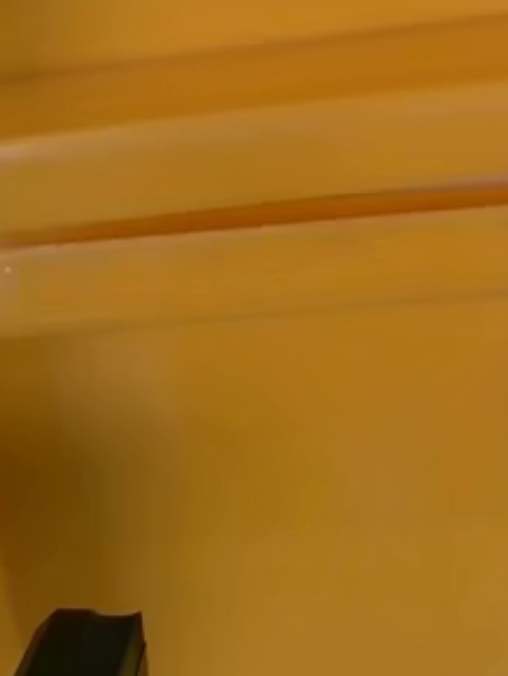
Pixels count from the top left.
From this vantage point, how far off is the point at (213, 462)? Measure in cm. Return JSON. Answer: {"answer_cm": 23.7}
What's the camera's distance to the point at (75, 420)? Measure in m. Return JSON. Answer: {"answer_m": 0.238}
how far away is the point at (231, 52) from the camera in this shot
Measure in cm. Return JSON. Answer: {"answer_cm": 19.5}
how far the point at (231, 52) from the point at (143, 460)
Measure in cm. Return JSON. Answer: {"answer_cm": 10.4}
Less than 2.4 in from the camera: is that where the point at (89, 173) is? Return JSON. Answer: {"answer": false}
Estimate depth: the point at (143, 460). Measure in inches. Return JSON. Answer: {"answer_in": 9.4}
